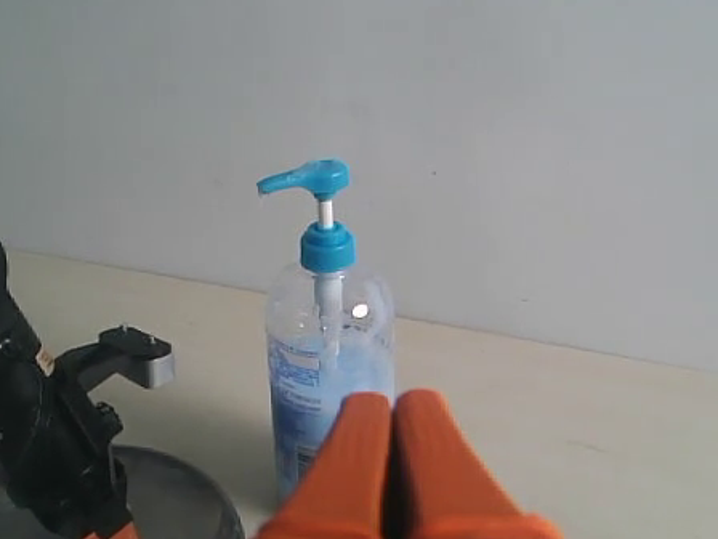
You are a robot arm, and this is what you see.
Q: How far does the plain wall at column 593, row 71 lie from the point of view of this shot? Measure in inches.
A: 25.2 in.
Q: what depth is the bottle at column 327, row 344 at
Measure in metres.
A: 0.511 m.
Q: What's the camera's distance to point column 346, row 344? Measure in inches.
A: 20.2 in.
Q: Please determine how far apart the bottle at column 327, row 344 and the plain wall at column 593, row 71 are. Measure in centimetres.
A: 32.7 cm.
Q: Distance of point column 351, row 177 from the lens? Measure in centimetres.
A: 77.6 cm.
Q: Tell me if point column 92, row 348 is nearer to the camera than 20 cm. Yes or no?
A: No.
